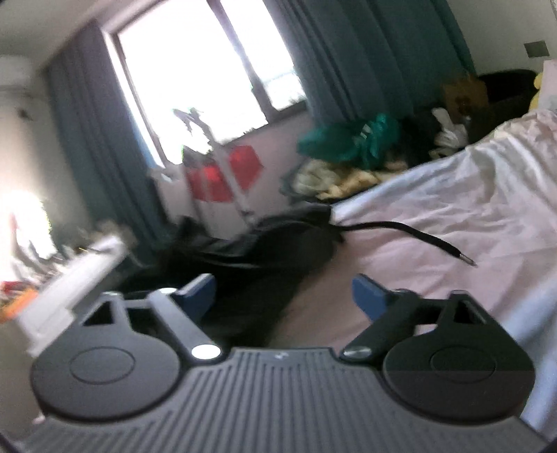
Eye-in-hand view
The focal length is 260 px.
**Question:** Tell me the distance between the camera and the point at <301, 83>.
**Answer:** about 1.46 meters

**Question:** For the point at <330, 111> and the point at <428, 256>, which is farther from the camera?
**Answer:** the point at <330, 111>

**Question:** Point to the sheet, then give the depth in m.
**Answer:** <453, 216>, 0.34 meters

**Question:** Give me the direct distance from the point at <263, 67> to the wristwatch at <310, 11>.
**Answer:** not in view

